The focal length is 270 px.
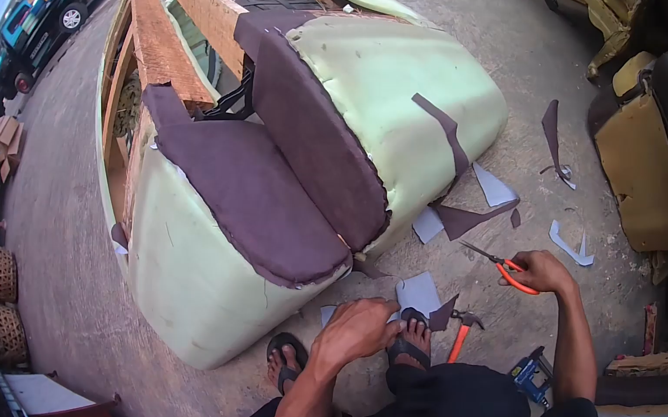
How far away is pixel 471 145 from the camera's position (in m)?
0.397

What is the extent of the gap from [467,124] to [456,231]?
12.26 inches

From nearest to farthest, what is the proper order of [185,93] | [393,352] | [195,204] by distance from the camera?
[195,204], [185,93], [393,352]

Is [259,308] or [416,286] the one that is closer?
[259,308]

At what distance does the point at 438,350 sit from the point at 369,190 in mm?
511

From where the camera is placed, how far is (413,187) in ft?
1.010

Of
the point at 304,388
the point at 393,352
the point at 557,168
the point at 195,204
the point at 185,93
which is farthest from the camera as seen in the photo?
the point at 557,168

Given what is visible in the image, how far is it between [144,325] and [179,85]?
76.6 cm

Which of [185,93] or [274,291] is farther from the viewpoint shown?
[185,93]

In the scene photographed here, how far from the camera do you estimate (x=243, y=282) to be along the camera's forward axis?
279 mm

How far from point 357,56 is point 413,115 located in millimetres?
111

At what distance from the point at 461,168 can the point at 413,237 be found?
0.283 meters

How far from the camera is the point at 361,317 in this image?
0.334 meters

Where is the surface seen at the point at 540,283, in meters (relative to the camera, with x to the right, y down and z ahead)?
(0.346, 0.134, 0.340)

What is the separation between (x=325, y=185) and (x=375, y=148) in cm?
9.1

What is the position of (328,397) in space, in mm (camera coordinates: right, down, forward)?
(-13, 260, 301)

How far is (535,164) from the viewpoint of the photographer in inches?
23.87

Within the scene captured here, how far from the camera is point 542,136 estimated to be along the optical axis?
61.6 cm

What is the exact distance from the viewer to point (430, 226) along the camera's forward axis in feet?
2.017

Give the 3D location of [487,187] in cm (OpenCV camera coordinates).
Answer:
(40.2, -5.1, 61.9)

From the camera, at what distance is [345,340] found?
0.309 meters

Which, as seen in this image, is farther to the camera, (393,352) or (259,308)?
(393,352)

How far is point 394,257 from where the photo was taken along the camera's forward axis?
622mm
